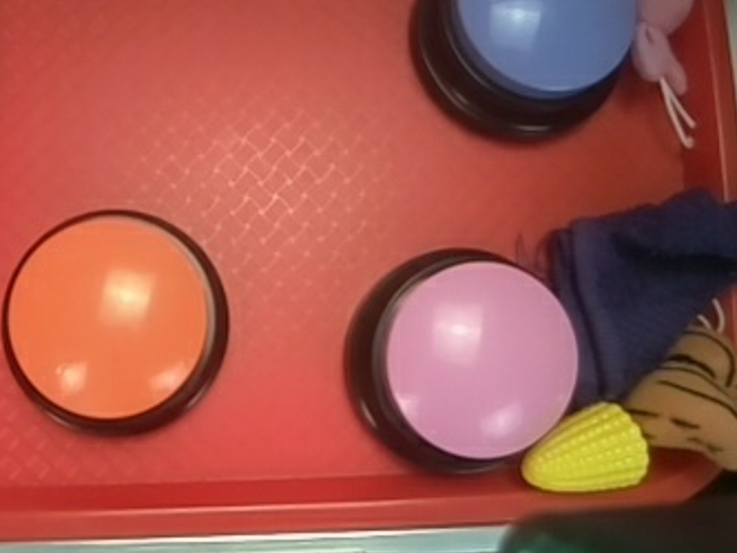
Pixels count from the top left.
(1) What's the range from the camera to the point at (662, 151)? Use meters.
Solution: Roughly 0.335 meters from the viewpoint.
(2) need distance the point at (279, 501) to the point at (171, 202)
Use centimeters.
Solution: That's roughly 12.6 centimeters.
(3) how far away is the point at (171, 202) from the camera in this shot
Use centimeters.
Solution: The point at (171, 202) sits about 29.0 centimeters away.
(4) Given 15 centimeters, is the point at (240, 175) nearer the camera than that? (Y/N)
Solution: N
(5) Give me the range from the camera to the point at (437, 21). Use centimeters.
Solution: The depth is 30.0 centimeters.
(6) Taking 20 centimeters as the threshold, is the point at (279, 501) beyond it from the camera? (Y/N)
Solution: Y
